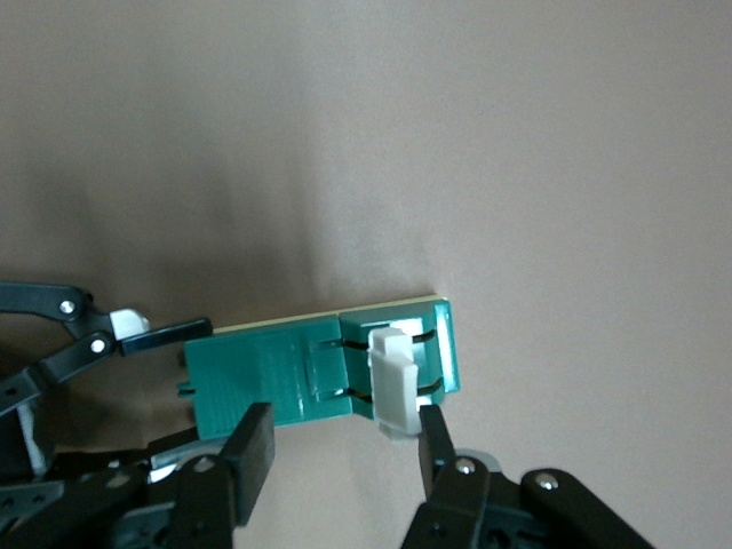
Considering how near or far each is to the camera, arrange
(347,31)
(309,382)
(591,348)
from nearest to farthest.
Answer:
(309,382), (347,31), (591,348)

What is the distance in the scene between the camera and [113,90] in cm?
20.5

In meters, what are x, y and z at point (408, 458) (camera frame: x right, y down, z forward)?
(0.021, 0.095, 0.231)

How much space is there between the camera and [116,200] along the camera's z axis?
207 mm

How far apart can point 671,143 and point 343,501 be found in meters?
0.261

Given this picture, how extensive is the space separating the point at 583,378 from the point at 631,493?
7.4 cm

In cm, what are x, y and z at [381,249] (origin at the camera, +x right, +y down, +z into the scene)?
(0.6, -1.3, 22.3)

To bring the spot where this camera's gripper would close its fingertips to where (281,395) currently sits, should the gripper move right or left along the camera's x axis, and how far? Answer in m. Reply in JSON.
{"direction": "left", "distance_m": 0.027}

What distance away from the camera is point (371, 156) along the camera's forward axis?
0.724 ft

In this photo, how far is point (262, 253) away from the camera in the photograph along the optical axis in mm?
216

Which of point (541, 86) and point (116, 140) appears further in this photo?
point (541, 86)

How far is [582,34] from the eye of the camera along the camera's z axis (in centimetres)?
23.1

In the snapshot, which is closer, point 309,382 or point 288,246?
point 309,382

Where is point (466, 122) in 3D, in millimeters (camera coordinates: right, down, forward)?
(50, -78, 226)

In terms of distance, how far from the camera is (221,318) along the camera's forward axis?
0.706 feet

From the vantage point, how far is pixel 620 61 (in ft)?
0.768

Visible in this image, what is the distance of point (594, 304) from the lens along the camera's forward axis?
23.9cm

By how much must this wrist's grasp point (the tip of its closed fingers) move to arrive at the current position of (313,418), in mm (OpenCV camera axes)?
(-13, 2, 29)

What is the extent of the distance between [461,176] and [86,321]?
7.18 inches

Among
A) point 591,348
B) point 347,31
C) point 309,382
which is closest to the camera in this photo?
point 309,382

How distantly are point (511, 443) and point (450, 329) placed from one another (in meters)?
0.084

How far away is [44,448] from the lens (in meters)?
0.170

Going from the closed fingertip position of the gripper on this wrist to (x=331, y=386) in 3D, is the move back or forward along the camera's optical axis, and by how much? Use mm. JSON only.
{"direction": "forward", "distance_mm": 28}

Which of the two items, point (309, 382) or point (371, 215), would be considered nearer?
point (309, 382)

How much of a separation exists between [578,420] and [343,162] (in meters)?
0.187

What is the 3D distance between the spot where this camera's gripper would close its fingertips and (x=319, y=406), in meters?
0.031

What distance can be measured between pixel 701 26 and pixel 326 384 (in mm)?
274
